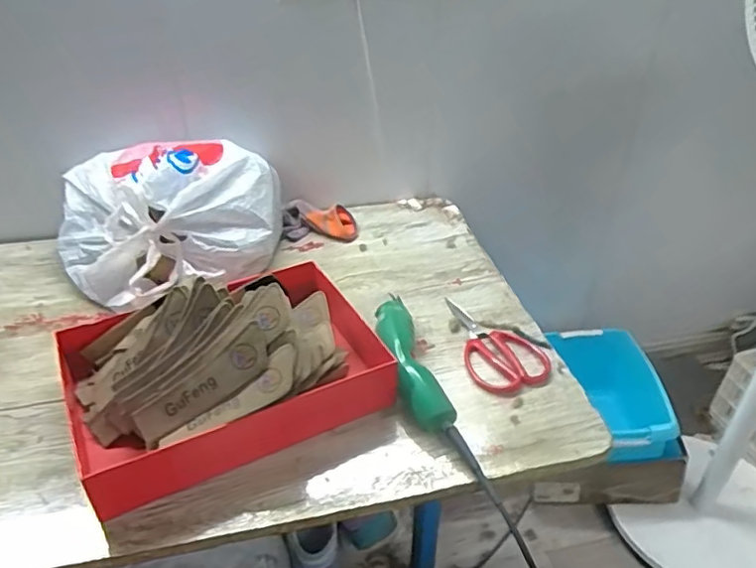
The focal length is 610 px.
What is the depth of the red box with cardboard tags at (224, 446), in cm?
67.7
